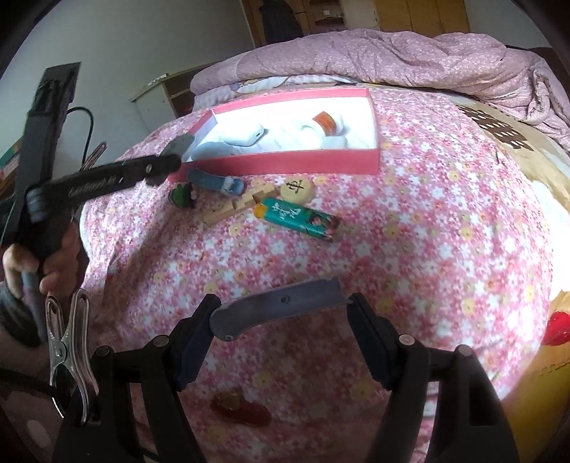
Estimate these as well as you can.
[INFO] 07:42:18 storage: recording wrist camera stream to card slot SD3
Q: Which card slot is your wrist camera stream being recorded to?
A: Card slot SD3
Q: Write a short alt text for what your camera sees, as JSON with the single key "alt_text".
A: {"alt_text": "Black gripper fingers above a floral-covered bed with a pink-edged white box and several small objects on it"}
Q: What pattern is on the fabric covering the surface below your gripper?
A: It has a dense print of small flowers in pinks and other soft colours.
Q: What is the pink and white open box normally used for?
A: It is normally used for storing or carrying small items.
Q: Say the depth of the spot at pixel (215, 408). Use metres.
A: 0.119 m
